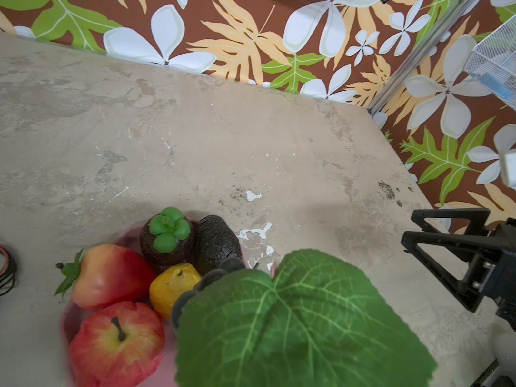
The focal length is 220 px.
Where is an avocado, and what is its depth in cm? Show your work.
Pixel: (215, 246)
Endpoints: (194, 251), (233, 232)
Apparent size = √((233 − 194)² + (251 − 232)²) = 43 px
Actual size ≈ 5.0 cm
Depth = focal length × actual size ÷ apparent size = 220 × 5.0 ÷ 43 = 25.6 cm
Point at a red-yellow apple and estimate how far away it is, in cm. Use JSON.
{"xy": [117, 345], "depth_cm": 17.2}
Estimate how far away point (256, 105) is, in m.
0.548
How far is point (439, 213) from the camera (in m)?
0.280
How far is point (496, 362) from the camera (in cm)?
41.8
